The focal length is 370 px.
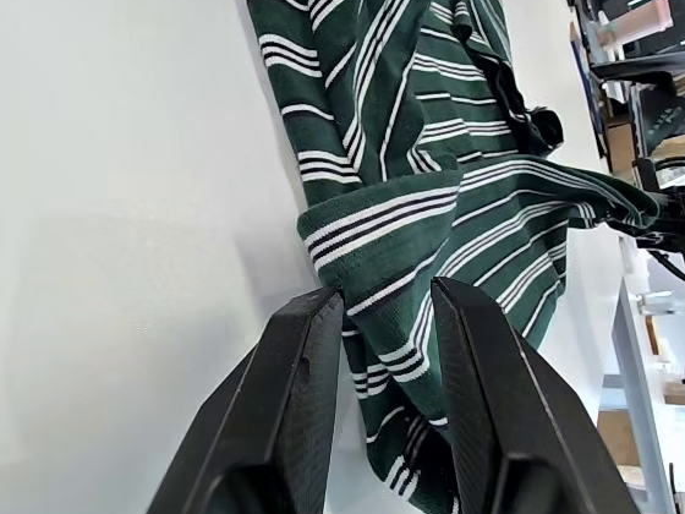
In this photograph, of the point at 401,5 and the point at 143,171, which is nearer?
the point at 143,171

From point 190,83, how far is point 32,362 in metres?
0.09

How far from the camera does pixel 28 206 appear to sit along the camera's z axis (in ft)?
0.27

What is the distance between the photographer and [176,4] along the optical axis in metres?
0.12

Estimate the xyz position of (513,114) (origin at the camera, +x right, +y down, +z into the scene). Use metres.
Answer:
(0.140, -0.117, 0.307)

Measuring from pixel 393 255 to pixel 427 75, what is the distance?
16.3 cm

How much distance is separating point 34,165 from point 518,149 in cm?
32.5

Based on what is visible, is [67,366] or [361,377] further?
[361,377]

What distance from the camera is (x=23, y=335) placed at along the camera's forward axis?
0.08 meters

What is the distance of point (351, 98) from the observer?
145 millimetres

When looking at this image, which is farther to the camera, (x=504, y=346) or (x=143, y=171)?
(x=143, y=171)

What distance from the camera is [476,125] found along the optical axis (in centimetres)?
26.9

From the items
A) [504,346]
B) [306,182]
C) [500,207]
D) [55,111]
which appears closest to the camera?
[504,346]

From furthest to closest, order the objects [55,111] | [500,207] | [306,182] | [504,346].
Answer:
[500,207]
[306,182]
[55,111]
[504,346]

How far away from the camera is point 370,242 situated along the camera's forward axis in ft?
0.36

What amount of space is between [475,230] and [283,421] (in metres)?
0.19

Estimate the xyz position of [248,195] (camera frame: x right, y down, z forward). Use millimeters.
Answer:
(-31, -20, 124)

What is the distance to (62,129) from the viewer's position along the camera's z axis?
0.09 m

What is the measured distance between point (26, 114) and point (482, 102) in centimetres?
28.0

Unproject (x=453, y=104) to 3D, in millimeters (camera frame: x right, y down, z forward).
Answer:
(73, -100, 247)

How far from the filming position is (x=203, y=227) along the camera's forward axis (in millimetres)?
109

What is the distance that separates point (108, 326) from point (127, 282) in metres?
0.01

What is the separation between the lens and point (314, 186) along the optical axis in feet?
0.45
